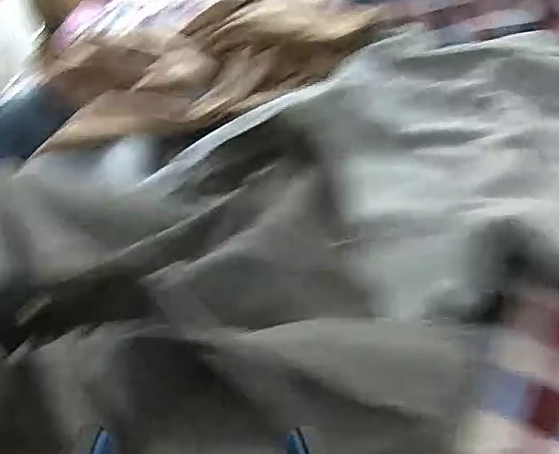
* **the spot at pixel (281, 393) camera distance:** 18.1 centimetres.
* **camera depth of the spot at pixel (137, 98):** 46.5 centimetres.
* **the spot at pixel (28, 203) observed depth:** 33.7 centimetres.
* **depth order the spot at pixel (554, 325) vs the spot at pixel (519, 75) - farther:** The spot at pixel (519, 75).
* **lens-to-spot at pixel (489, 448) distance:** 19.9 centimetres.
